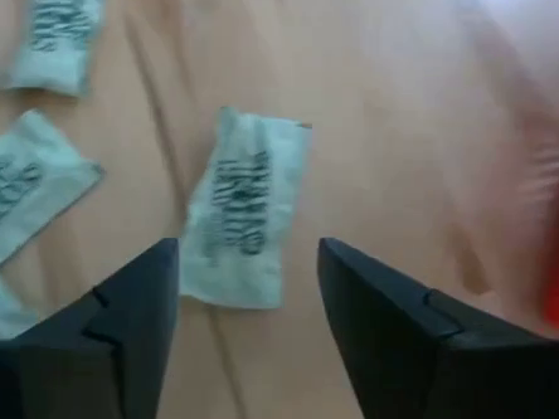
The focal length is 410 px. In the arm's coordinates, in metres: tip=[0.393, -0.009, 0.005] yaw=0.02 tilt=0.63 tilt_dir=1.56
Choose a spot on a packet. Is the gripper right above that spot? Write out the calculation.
Packet: pixel (244, 194)
Going straight down, the gripper lands at: (254, 264)
Offset right in the image ≈ -0.003 m
Offset up in the image ≈ 0.021 m
Image right, in the arm's axes = (cos(yaw), sin(yaw)) = (cos(0.02), sin(0.02)) = (1.000, 0.020)
Image up, in the arm's axes = (-sin(yaw), cos(yaw)) = (-0.020, 1.000)
Move = offset right × image right + offset up × image up = -0.003 × (1.000, 0.020) + 0.021 × (-0.020, 1.000) = (-0.003, 0.021) m
Goal = tip + move = (0.393, -0.009) + (-0.003, 0.021) = (0.390, 0.012) m
Distance to move = √((-0.003)² + 0.021²) = 0.021 m
Lined up (within 0.02 m)? 0.021 ≥ 0.02, so no
